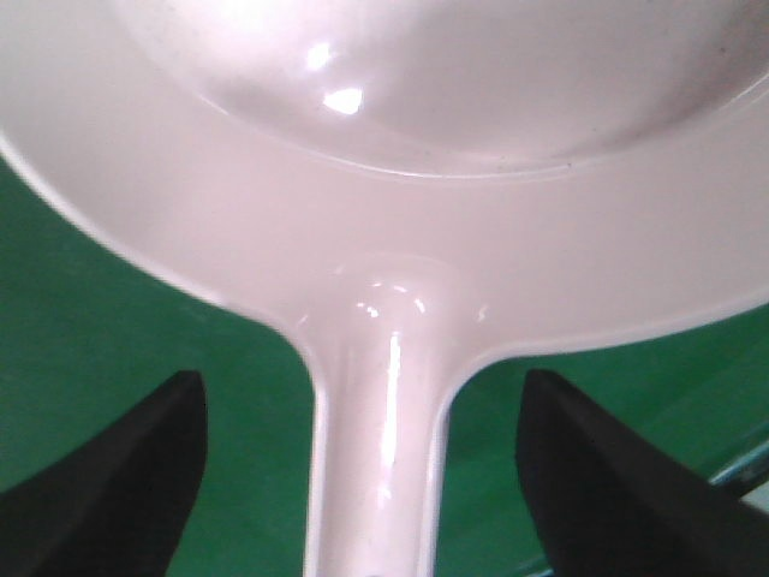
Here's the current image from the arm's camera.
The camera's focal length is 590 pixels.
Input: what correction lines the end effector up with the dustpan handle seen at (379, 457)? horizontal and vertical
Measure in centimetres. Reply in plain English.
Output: Correction is 0.2 centimetres right and 1.4 centimetres down.
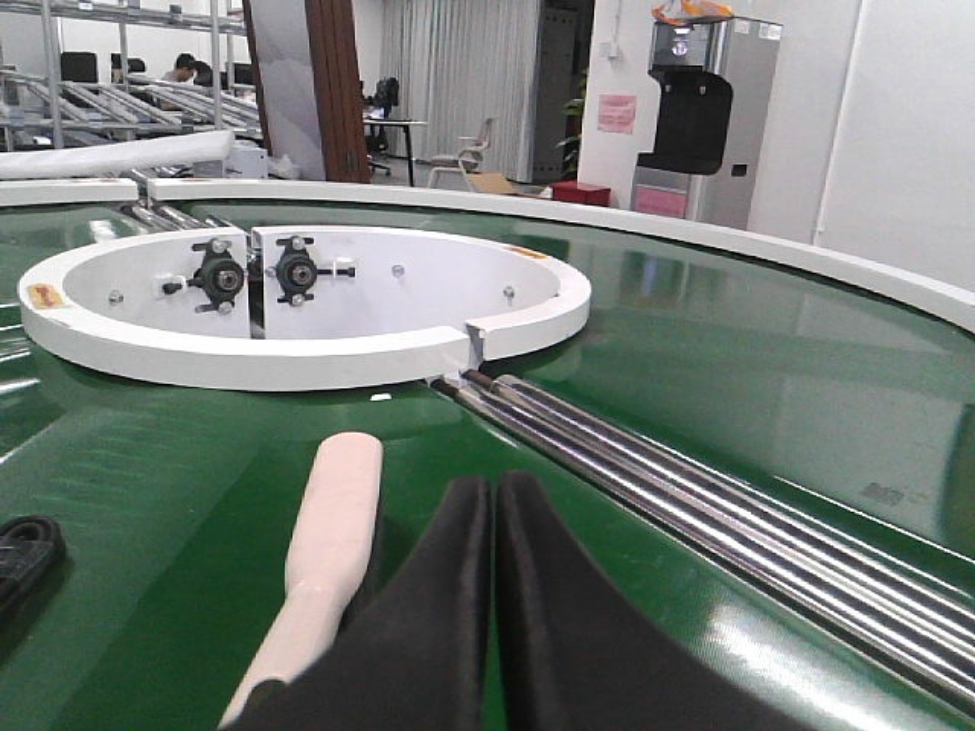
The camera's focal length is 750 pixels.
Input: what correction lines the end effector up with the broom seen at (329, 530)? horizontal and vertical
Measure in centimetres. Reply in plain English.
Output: Correction is 7.2 centimetres left and 13.6 centimetres down.
